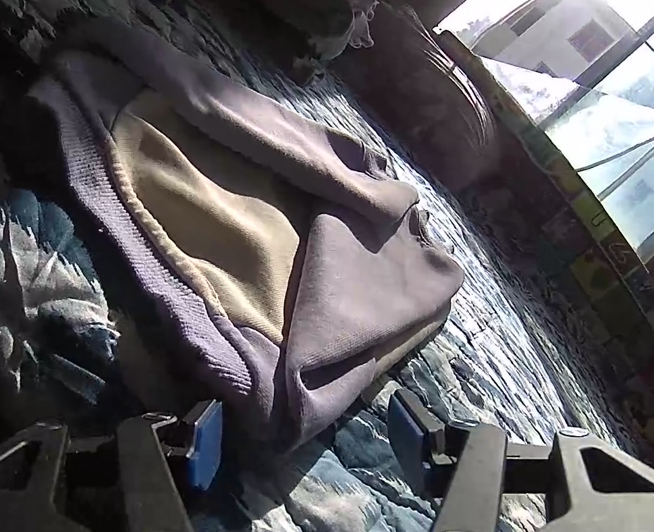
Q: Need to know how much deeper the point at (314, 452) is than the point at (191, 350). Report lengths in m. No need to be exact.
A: 0.02
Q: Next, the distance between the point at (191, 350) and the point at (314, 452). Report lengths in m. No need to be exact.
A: 0.06
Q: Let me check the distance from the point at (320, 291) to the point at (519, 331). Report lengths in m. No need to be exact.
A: 0.59
